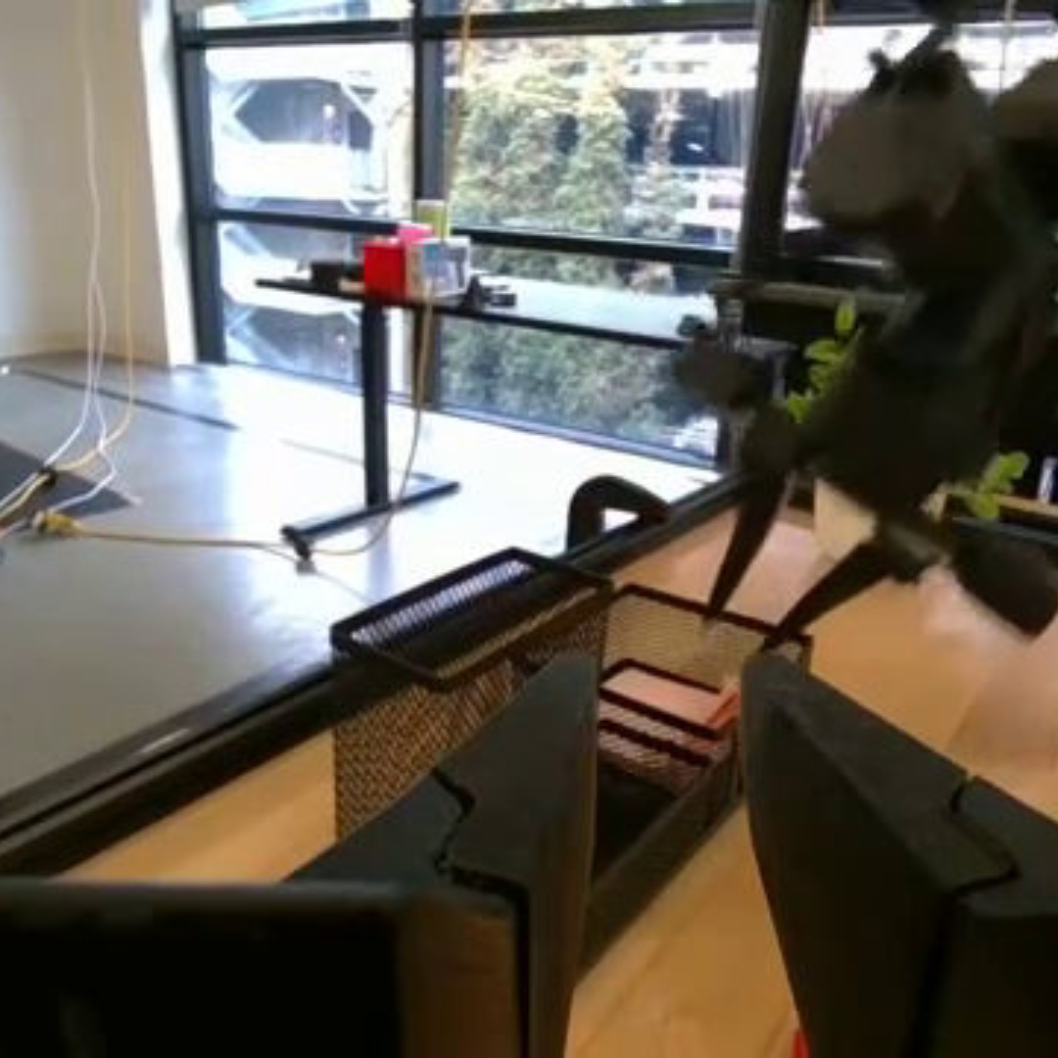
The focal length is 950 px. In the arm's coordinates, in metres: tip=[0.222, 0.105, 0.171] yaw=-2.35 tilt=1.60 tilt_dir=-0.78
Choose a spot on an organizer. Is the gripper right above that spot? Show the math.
Organizer: pixel (489, 662)
Where the gripper would land: below the picture
Error right in the picture ≈ -0.037 m
Error up in the picture ≈ 0.211 m
Picture right, in the arm's axes = (cos(yaw), sin(yaw)) = (cos(-2.35), sin(-2.35)) = (-0.703, -0.711)
Picture up, in the arm's axes = (-sin(yaw), cos(yaw)) = (0.711, -0.703)
Move = error right · picture right + error up · picture up = -0.037 · (-0.703, -0.711) + 0.211 · (0.711, -0.703) = (0.176, -0.122) m
New position = tip + move = (0.222, 0.105) + (0.176, -0.122) = (0.398, -0.017) m
Distance to move = √(0.176² + (-0.122)²) = 0.214 m
Lined up (within 0.02 m)? 0.214 ≥ 0.02, so no
